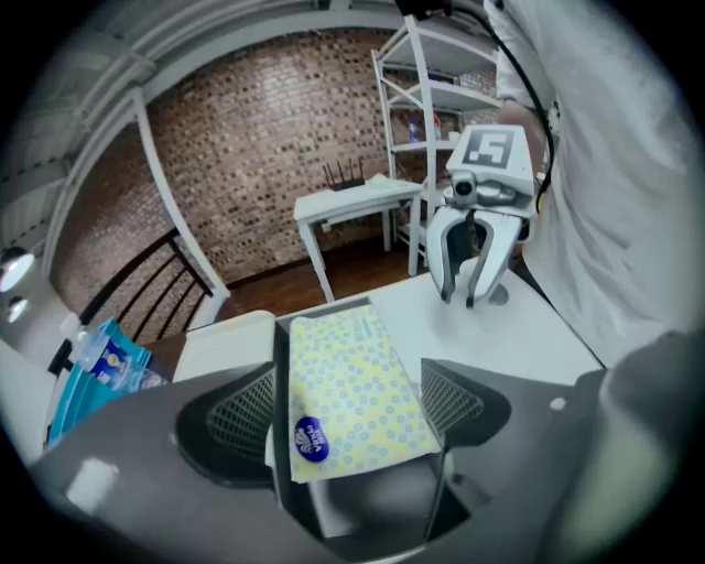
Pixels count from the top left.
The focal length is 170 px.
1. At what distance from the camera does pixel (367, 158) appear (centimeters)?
142.4 cm.
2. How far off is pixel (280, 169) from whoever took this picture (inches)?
50.9 in.
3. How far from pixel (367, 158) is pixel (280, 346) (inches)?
71.2 in.
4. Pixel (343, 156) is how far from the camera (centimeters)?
136.5 cm.
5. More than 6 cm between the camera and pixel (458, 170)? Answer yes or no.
Yes.
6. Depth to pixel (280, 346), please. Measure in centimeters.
18.6 cm.
